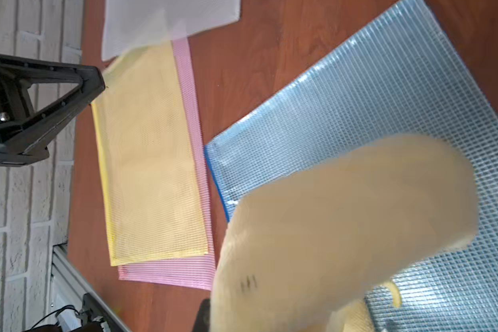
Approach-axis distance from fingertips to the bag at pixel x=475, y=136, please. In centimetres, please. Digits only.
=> 11.0
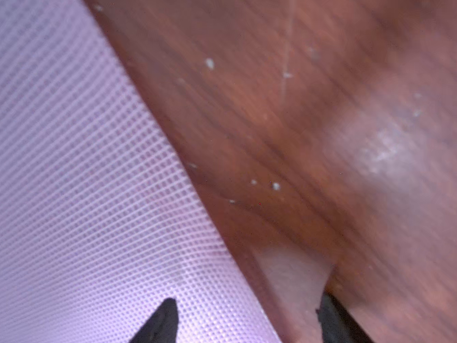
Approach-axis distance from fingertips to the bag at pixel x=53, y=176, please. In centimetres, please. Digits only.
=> 1.8
